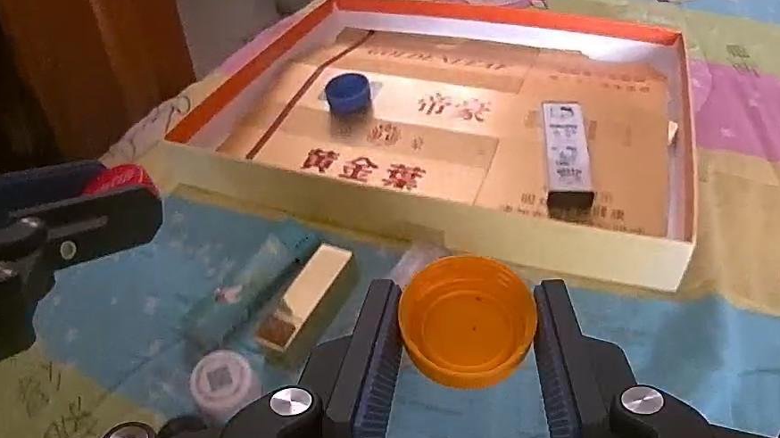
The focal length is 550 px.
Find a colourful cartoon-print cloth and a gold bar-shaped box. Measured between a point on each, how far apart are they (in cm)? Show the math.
Colourful cartoon-print cloth: pixel (776, 328), depth ≈ 22.1 cm
Gold bar-shaped box: pixel (305, 290), depth ≈ 23.1 cm
Offset across the image ≈ 21.7 cm
Depth offset = 23.1 - 22.1 = 1.0 cm
Total distance = sqrt(offset across the image^2 + depth offset^2) = sqrt(21.7^2 + 1.0^2) = 21.7 cm
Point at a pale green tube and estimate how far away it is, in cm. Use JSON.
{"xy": [254, 290], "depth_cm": 24.0}
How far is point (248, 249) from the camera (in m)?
0.270
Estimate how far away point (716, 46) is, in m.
0.456
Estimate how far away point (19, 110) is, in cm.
27.6
